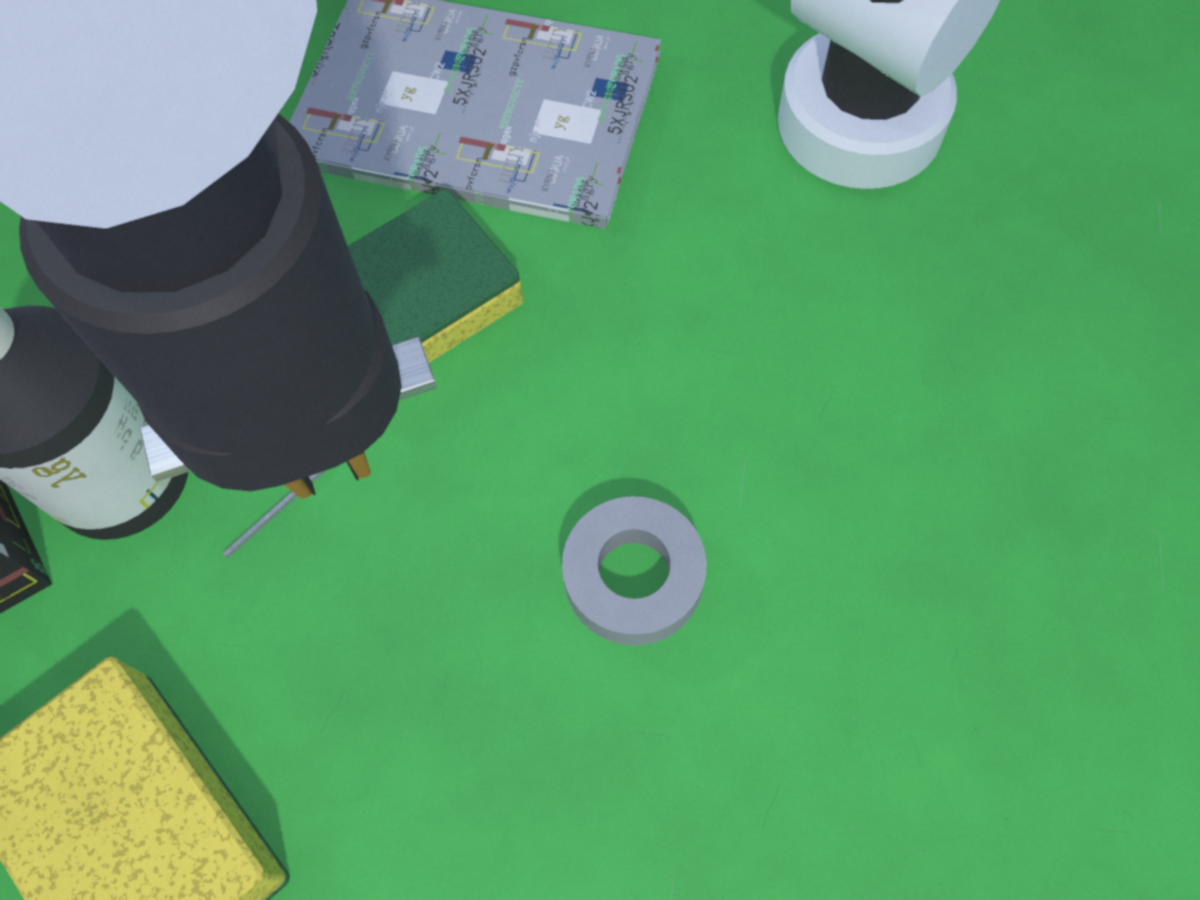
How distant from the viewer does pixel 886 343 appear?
0.535 metres

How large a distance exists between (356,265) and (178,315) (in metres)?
0.306

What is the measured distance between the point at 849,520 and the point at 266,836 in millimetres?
288

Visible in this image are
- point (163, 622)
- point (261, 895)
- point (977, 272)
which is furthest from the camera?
point (977, 272)

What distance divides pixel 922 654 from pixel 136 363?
351 mm

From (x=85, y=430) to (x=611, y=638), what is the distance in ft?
0.761

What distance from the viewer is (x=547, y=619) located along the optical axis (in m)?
0.480

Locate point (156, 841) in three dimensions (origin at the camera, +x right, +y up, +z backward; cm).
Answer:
(-16.8, -14.9, -40.9)

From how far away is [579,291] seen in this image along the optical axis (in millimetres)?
551

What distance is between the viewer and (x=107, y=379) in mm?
434

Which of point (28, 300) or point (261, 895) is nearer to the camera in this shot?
point (261, 895)

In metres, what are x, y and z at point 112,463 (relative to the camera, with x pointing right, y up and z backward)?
(-0.205, -0.006, -0.452)

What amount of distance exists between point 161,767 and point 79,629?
0.099m

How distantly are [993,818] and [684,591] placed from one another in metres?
0.156

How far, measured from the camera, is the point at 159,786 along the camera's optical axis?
0.417 meters

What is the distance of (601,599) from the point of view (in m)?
0.464

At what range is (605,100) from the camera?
591 millimetres

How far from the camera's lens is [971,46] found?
523 millimetres

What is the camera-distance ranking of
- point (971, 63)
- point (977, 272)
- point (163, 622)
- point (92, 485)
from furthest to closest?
point (971, 63), point (977, 272), point (163, 622), point (92, 485)

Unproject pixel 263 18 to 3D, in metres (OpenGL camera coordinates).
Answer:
(-0.057, 0.074, -0.184)

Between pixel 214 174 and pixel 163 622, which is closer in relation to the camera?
pixel 214 174

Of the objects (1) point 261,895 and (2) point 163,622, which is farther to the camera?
(2) point 163,622

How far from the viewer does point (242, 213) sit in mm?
228
